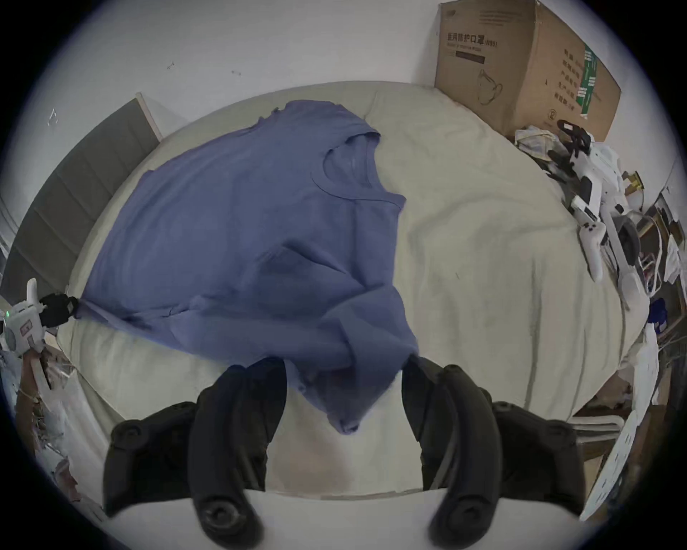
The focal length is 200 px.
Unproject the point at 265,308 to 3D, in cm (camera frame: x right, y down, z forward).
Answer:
(-8.2, 3.5, 20.3)

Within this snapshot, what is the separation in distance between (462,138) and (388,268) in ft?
1.221

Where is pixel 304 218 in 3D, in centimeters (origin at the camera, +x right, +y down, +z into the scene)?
(-4.1, -6.0, 20.8)

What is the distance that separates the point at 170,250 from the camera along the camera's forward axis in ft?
0.687

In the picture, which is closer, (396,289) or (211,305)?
(396,289)

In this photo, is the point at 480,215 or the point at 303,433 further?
the point at 480,215

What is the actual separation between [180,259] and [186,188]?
0.600ft

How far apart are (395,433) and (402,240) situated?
0.170 meters

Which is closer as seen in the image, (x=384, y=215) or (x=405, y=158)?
(x=384, y=215)

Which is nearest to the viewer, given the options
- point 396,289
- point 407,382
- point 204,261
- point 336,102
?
point 407,382

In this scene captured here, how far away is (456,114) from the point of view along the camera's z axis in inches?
15.51

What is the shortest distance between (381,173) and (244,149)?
0.281 metres

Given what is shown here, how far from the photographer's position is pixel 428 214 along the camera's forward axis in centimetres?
20.8

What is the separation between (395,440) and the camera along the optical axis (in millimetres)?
115

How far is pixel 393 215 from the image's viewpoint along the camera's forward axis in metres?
0.197

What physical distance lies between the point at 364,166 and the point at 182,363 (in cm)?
32.1

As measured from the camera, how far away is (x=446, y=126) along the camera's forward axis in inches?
13.24

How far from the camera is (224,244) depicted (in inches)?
8.01

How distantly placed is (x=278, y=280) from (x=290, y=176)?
5.72 inches

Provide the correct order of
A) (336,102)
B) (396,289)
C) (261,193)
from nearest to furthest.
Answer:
(396,289) → (261,193) → (336,102)

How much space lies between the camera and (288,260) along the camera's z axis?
22.8cm

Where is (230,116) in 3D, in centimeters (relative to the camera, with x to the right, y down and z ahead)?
(-39.5, -55.7, 49.8)

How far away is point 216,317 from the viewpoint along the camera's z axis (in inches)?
7.78
